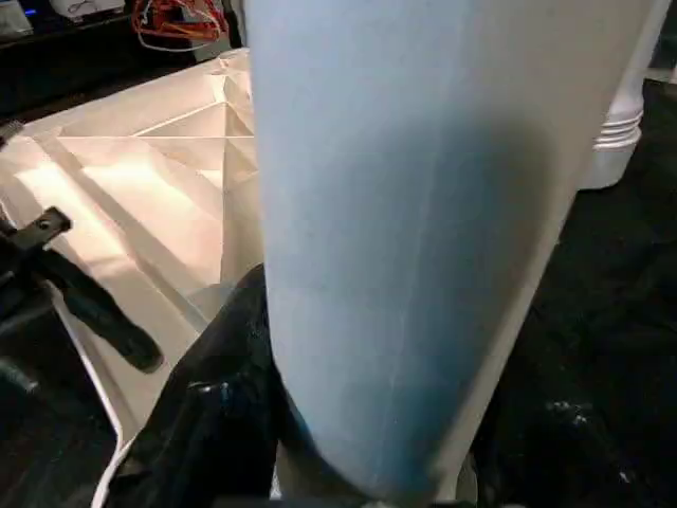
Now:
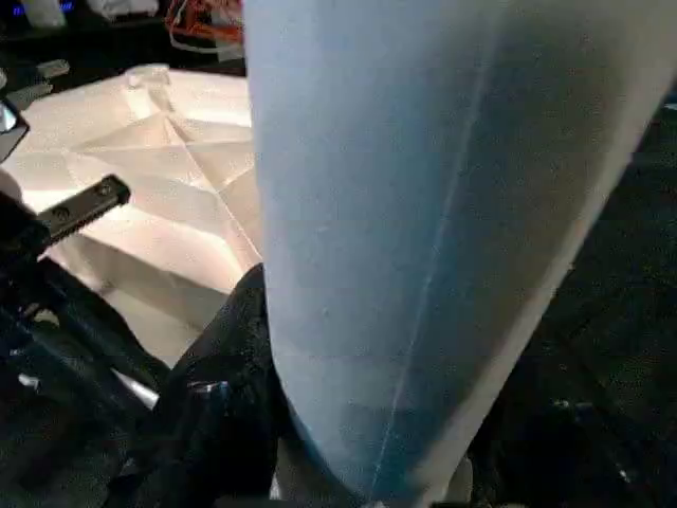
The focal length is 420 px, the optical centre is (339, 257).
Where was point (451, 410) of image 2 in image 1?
on the gripper
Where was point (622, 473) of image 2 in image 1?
on the gripper
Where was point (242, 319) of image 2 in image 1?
on the gripper
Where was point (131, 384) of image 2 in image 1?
hidden
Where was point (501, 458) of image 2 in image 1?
on the gripper
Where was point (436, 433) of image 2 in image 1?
on the gripper
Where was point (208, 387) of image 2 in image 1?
on the gripper
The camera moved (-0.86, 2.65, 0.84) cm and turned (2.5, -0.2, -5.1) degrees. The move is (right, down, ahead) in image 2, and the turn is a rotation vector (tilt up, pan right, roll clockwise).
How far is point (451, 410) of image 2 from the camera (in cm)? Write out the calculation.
Match in image 1: it moves with the camera, so can't triangulate
Depth ≈ 6.4 cm
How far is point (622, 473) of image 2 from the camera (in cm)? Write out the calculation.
Match in image 1: it moves with the camera, so can't triangulate
Depth ≈ 5.3 cm
